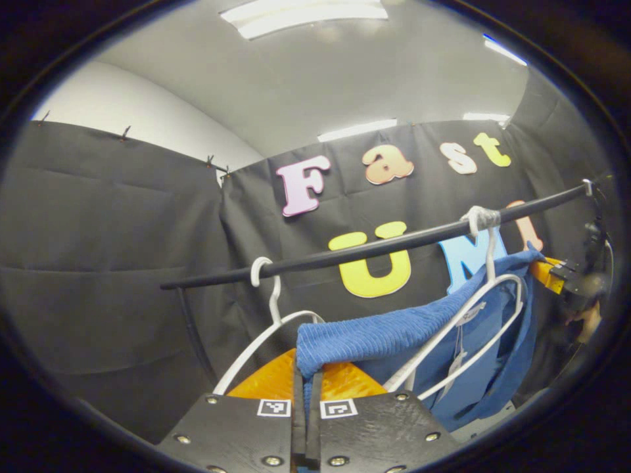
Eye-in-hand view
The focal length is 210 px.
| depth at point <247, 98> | 1575 mm |
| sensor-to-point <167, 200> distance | 799 mm |
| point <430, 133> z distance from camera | 817 mm |
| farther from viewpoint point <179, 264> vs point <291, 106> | Point <291, 106> |
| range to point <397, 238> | 205 mm |
